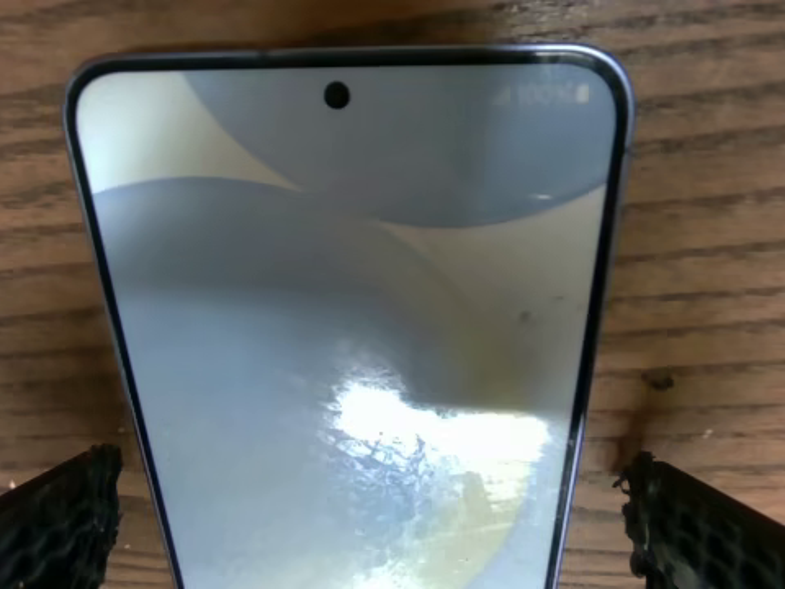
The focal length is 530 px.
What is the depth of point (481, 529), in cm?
9.8
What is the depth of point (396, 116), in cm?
7.0
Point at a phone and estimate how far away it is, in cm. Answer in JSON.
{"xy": [352, 198], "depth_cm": 7.5}
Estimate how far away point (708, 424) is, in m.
0.10
